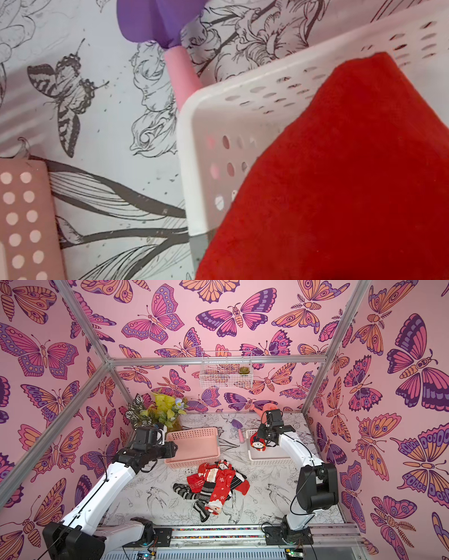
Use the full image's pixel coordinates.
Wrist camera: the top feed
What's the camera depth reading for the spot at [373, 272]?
8.5 centimeters
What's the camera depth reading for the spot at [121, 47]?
34.2 centimeters
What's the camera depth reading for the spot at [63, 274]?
34.6 centimeters
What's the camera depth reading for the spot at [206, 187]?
20.1 centimeters
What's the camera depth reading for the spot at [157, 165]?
31.6 centimeters
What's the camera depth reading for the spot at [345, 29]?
24.7 centimeters
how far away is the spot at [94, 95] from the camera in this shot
35.2 centimeters
